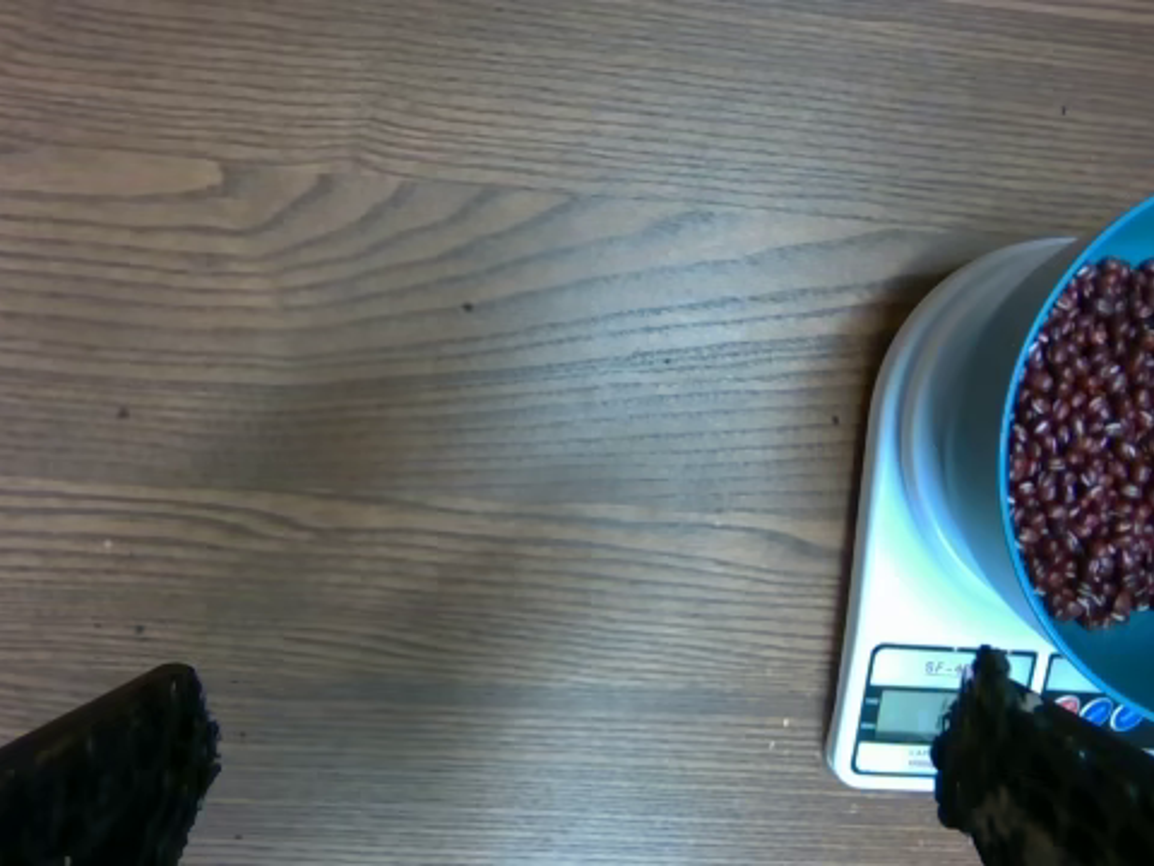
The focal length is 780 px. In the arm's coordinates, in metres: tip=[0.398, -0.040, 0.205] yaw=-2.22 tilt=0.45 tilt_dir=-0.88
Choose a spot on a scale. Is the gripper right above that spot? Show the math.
Scale: pixel (924, 609)
Spot straight below the gripper: (532, 512)
Error right in the image ~ 0.149 m
Error up in the image ~ -0.036 m
Image right, in the arm's axes = (cos(yaw), sin(yaw)) = (cos(-2.22), sin(-2.22)) = (-0.605, -0.797)
Image up, in the arm's axes = (-sin(yaw), cos(yaw)) = (0.797, -0.605)
Move = error right * image right + error up * image up = 0.149 * (-0.605, -0.797) + (-0.036) * (0.797, -0.605) = (-0.119, -0.097) m
Goal = tip + move = (0.398, -0.040) + (-0.119, -0.097) = (0.279, -0.137) m
Length of the move = sqrt((-0.119)**2 + (-0.097)**2) = 0.154 m
Lined up (within 0.02 m)? 0.154 >= 0.02, so no
